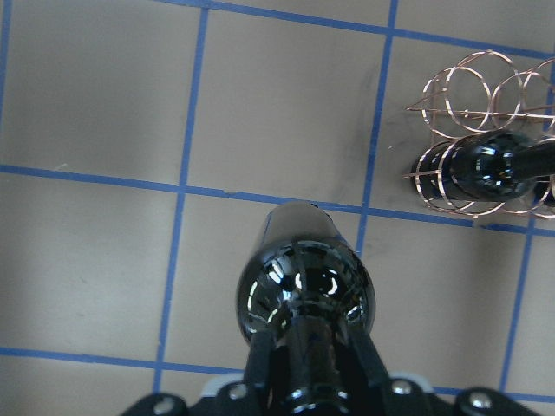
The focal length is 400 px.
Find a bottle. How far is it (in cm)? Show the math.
Location: (492, 166)
Endpoints: (486, 133), (486, 201)
Size in the image = 201 - 133 = 68 px
Physical size ~ 6.7 cm
Depth = focal length * physical size / size in the image = 400 * 6.7 / 68 = 39.4 cm
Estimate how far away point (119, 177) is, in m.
0.520
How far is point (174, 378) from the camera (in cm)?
54.1
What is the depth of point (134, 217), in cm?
52.5
